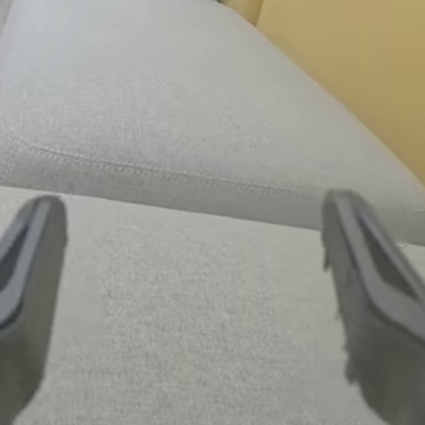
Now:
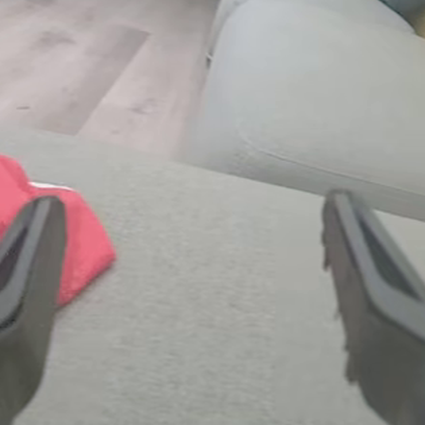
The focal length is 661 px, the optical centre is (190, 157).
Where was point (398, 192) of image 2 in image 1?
[184, 178]
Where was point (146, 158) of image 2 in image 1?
out of view
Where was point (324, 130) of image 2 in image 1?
[104, 116]
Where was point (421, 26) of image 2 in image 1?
out of view
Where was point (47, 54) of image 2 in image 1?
out of view
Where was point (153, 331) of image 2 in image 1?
out of view
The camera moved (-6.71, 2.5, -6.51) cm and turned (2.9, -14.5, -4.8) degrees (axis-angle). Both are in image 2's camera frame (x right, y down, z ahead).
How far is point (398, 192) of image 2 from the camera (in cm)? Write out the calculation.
Match in image 1: (184, 178)
Lens distortion: small
With the camera's turn undone = (184, 178) rotated by (-2.9, 14.5, 4.8) degrees = (351, 219)
Parallax in x = 351 - 398 = -47 px
Pixels from centre = 351 - 190 = 161 px
Depth = (focal length × move right - pixels from centre × move ahead) / parallax = (661 × (-6.71) - 161 × (-6.51)) / (-47) = (-4435.31 - (-1048.11)) / (-47) = -3387.2 / (-47) = 72.1 cm
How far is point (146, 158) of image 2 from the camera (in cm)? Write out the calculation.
Match in image 1: out of view, so can't triangulate
Depth by eye ≈ 56.5 cm
